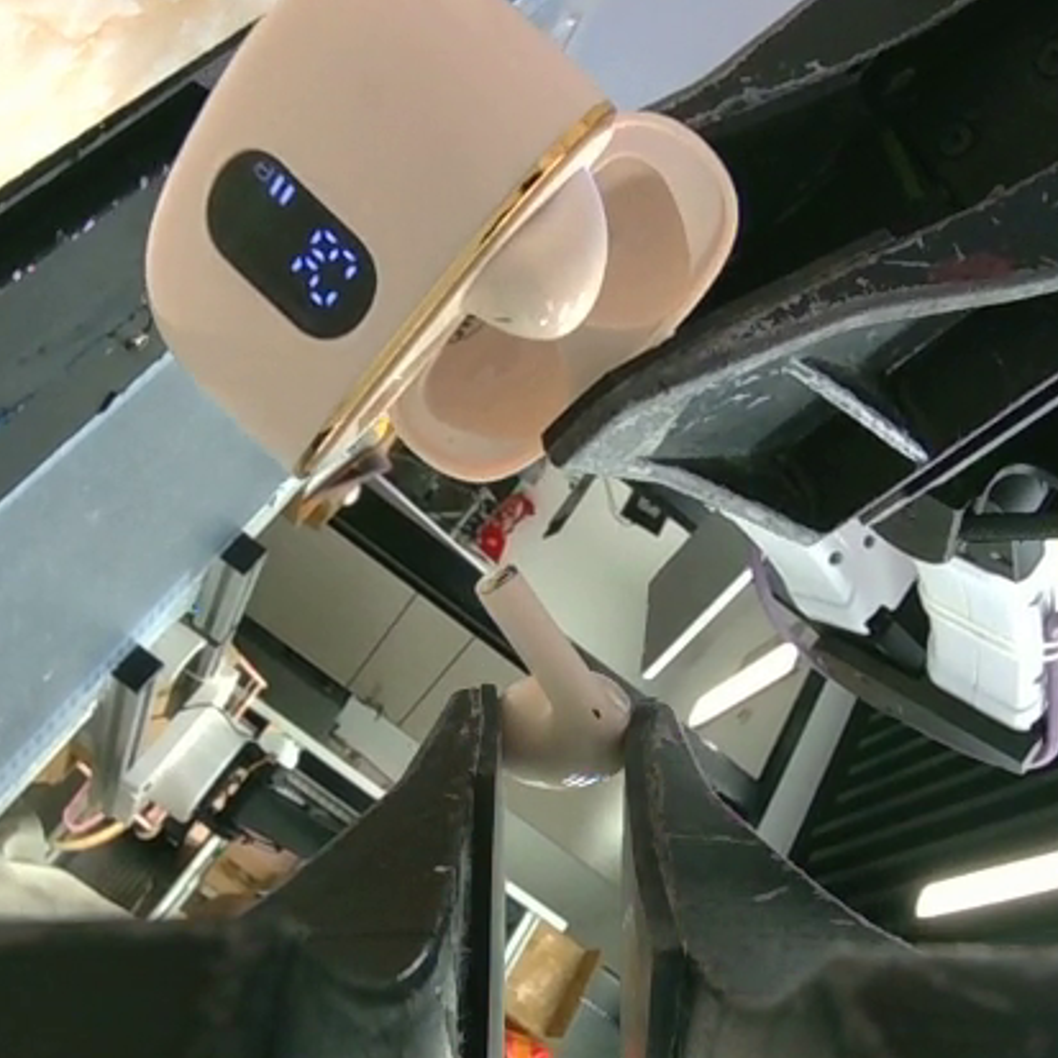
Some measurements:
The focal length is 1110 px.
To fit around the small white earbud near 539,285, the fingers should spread 0.015 meters.
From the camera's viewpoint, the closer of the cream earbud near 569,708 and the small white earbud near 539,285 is the small white earbud.
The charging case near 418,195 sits 0.102 meters from the camera.
